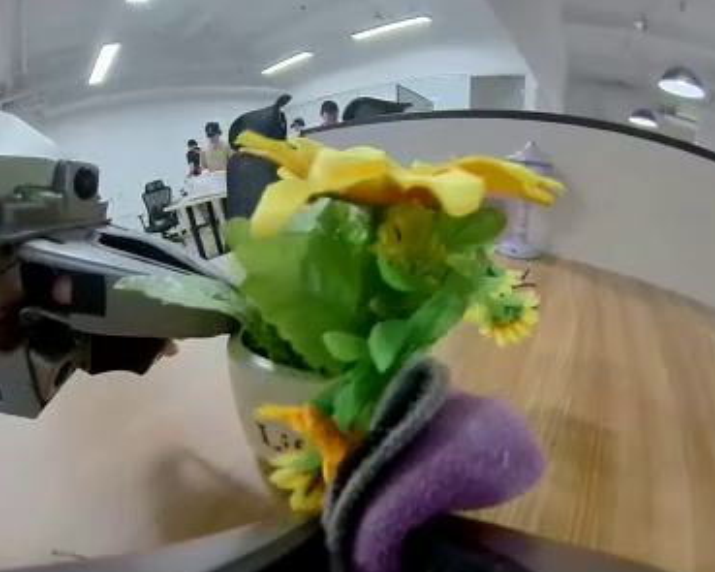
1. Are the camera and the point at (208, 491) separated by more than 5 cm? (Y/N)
Y
